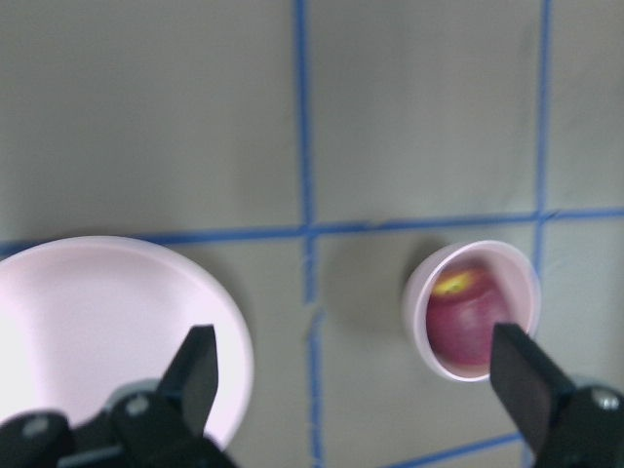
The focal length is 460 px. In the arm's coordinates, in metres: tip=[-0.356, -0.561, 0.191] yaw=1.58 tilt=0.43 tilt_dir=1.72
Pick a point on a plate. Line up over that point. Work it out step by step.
Plate: at (98, 311)
Where the gripper would land: (232, 252)
Offset right in the picture: about -0.090 m
Offset up in the picture: about -0.030 m
Picture right, in the arm's axes = (cos(yaw), sin(yaw)) = (cos(1.58), sin(1.58)) = (-0.009, 1.000)
Picture up, in the arm's axes = (-sin(yaw), cos(yaw)) = (-1.000, -0.009)
Move = offset right * picture right + offset up * picture up = -0.090 * (-0.009, 1.000) + (-0.030) * (-1.000, -0.009) = (0.031, -0.090) m
New position = tip + move = (-0.356, -0.561) + (0.031, -0.090) = (-0.325, -0.651) m
Distance to move = sqrt(0.031^2 + (-0.090)^2) = 0.095 m
Lined up already (within 0.02 m)? 0.095 >= 0.02, so no
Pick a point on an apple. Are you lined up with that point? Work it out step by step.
Apple: at (466, 304)
Where the gripper would land: (232, 252)
Offset right in the picture: about 0.187 m
Offset up in the picture: about -0.057 m
Picture right, in the arm's axes = (cos(yaw), sin(yaw)) = (cos(1.58), sin(1.58)) = (-0.009, 1.000)
Picture up, in the arm's axes = (-sin(yaw), cos(yaw)) = (-1.000, -0.009)
Move = offset right * picture right + offset up * picture up = 0.187 * (-0.009, 1.000) + (-0.057) * (-1.000, -0.009) = (0.055, 0.188) m
New position = tip + move = (-0.356, -0.561) + (0.055, 0.188) = (-0.301, -0.373) m
Distance to move = sqrt(0.055^2 + 0.188^2) = 0.196 m
Lined up (within 0.02 m)? 0.196 >= 0.02, so no
